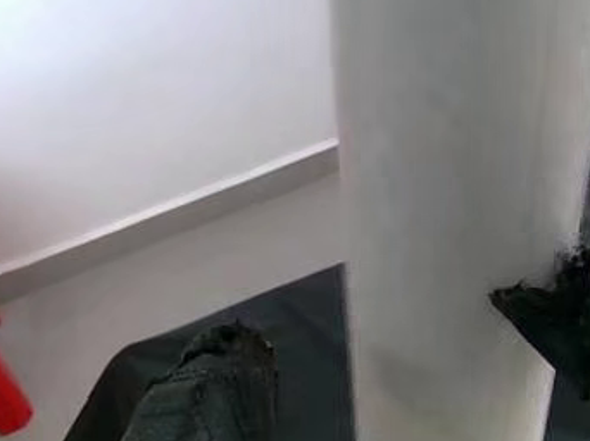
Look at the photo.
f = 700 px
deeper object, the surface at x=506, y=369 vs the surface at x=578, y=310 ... The surface at x=506, y=369.
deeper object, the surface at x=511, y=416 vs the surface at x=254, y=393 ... The surface at x=511, y=416.
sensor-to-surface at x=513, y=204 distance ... 9.6 cm.
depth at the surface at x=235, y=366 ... 8.5 cm.
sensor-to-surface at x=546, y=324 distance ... 9.0 cm.
